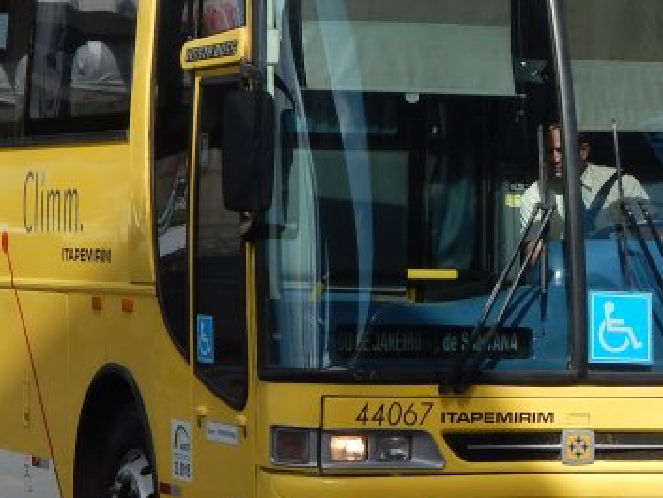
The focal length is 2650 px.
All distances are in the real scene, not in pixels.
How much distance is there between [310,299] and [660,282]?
1.44 m

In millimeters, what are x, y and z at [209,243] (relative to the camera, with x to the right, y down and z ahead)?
(-494, -23, 10700)

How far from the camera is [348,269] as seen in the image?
1011cm

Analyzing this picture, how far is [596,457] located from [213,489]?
1534 mm

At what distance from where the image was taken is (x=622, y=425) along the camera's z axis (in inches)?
409

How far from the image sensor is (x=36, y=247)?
496 inches

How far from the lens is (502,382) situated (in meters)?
10.2

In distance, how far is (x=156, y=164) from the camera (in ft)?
37.0

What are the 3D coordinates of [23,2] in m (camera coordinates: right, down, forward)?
(-1.51, -1.21, 12.97)

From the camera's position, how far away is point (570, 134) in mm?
10449

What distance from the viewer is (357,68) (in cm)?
1028

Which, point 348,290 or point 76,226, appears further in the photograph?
point 76,226

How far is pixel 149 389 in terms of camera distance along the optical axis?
11.3 metres

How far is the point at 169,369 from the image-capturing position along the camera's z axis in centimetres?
1106

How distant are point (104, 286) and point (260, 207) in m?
1.93

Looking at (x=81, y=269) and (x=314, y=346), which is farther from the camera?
(x=81, y=269)

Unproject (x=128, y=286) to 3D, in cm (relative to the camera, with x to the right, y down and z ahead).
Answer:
(-88, 16, 1151)

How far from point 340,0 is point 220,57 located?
0.56m

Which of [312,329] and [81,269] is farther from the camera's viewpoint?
[81,269]

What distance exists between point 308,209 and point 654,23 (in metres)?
1.70

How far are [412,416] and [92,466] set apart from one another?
249cm
